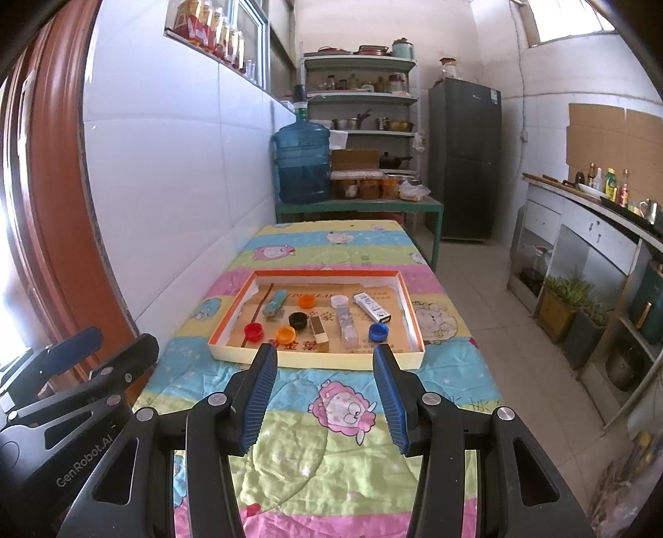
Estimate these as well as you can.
| the table at pixel (315, 451) depth | 9.0 inches |
| distance the teal box at pixel (274, 305) to the white cap at pixel (339, 301) | 4.4 inches |
| spatial distance the table at pixel (315, 451) to the white tiled wall at pixel (174, 199) | 18.5 inches |
| estimated 3D distance, the blue cap at pixel (379, 331) to the gold box at pixel (320, 329) | 3.7 inches |
| less depth (the black cap at pixel (298, 320) vs the fridge at pixel (464, 166)) | the black cap |
